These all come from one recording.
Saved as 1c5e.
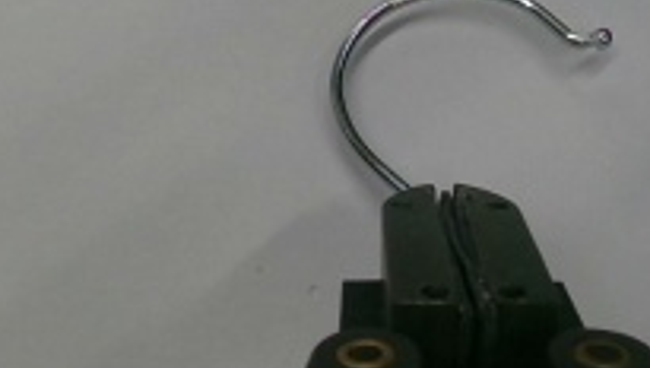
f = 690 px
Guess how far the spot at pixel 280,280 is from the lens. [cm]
11.3 cm.
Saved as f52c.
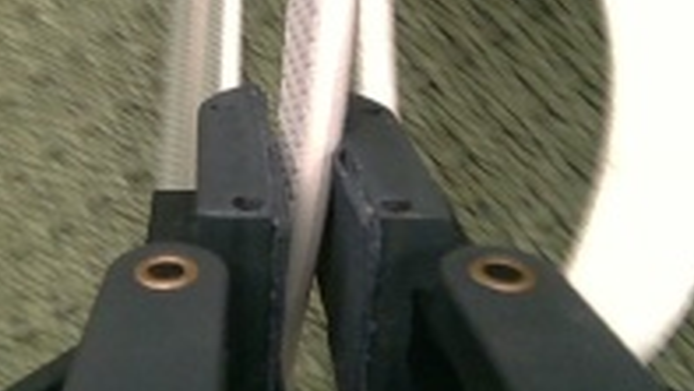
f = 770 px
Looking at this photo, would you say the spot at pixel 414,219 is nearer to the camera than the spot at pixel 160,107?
yes
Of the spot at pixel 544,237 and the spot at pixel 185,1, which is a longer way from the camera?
The spot at pixel 185,1 is the farther one.
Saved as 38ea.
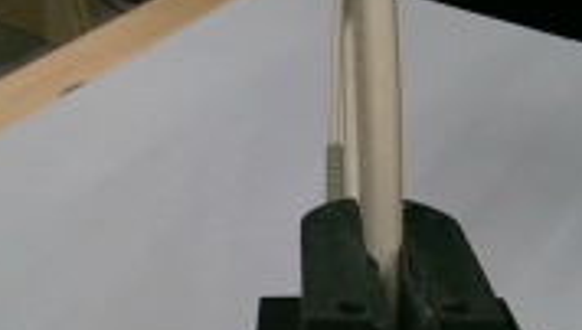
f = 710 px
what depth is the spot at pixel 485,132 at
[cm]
Approximately 46.8 cm.
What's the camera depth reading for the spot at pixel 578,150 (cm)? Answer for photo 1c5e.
It's roughly 12.2 cm from the lens.
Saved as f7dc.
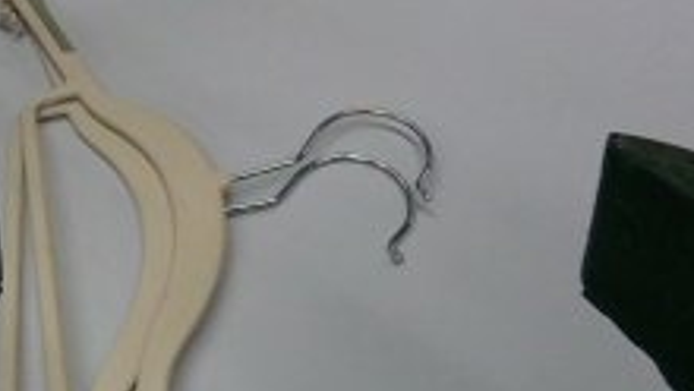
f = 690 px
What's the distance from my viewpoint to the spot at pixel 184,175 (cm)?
Its depth is about 26.5 cm.
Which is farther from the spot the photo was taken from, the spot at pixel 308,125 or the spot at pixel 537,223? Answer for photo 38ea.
Farther: the spot at pixel 308,125
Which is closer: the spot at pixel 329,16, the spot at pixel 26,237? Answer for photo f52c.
That would be the spot at pixel 329,16.
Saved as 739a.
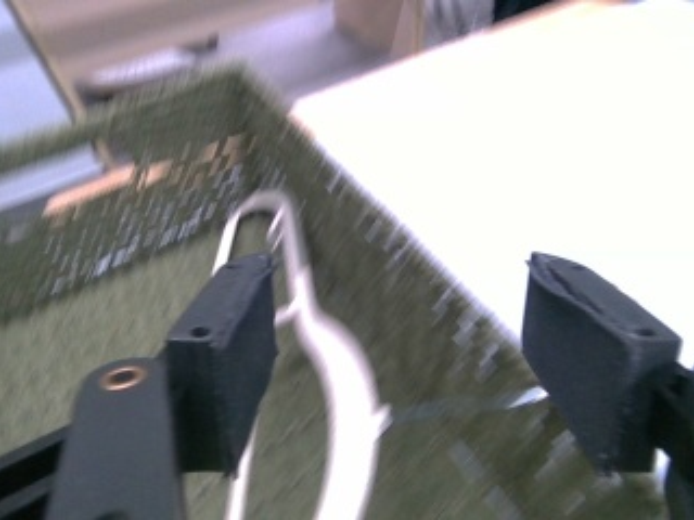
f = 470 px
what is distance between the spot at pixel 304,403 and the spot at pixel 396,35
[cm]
Around 184.3 cm.
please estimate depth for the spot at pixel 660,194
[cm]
Roughly 36.6 cm.
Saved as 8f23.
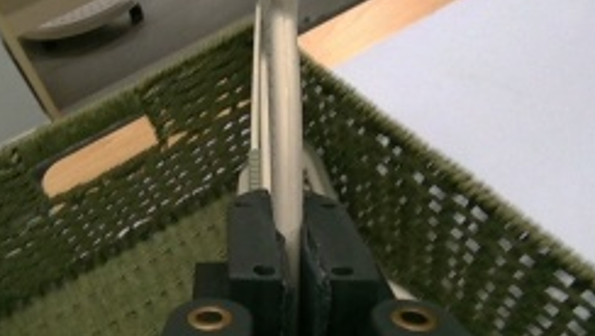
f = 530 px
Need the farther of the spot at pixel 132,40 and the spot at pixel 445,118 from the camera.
The spot at pixel 132,40, it's more distant.
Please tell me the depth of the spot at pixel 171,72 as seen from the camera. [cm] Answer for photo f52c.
I'd estimate 22.6 cm.
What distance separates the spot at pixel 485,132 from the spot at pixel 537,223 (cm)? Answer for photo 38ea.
Best guess: 8.9 cm.
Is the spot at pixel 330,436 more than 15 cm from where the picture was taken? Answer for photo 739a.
yes
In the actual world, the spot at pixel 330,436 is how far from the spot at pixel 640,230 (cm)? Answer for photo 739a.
Best guess: 26.8 cm.
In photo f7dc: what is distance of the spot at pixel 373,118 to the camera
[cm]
It's about 28.8 cm away.
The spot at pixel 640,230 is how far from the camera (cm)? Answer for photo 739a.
It's 34.2 cm away.
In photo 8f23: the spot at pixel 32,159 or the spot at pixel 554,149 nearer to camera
the spot at pixel 32,159
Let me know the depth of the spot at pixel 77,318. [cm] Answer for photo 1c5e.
Around 11.1 cm.
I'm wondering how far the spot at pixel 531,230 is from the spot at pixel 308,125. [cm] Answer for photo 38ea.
Looks like 16.5 cm.
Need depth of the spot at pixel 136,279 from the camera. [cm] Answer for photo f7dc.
Its depth is about 23.8 cm.
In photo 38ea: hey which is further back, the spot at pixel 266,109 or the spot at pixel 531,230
the spot at pixel 266,109
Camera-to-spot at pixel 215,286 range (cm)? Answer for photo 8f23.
8.6 cm, roughly.
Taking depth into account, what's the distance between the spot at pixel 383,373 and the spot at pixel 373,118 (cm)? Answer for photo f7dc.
Around 10.9 cm.
